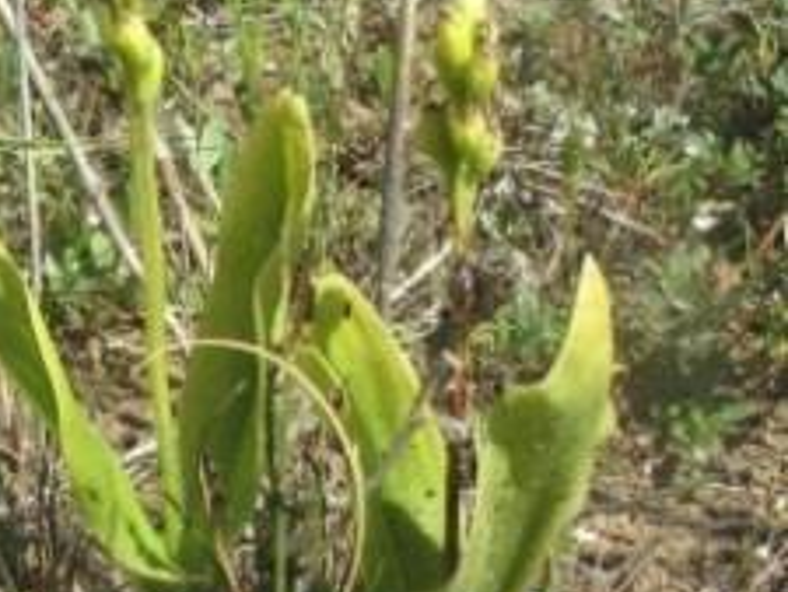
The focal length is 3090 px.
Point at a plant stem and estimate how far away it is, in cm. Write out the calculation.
Position in the image: (155, 303)
Edges: (134, 103), (173, 541)
Apparent size = √((173 − 134)² + (541 − 103)²) = 440 px
Physical size ≈ 5.6 cm
Distance = focal length × physical size / apparent size = 3090 × 5.6 / 440 = 39.3 cm
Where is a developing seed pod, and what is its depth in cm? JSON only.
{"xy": [467, 50], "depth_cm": 36.9}
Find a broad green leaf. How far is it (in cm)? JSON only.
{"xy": [506, 548], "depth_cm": 39.1}
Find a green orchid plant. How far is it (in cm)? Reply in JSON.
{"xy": [260, 331], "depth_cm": 38.6}
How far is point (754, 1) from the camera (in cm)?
55.6
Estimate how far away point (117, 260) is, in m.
0.508
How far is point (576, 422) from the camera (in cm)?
37.6
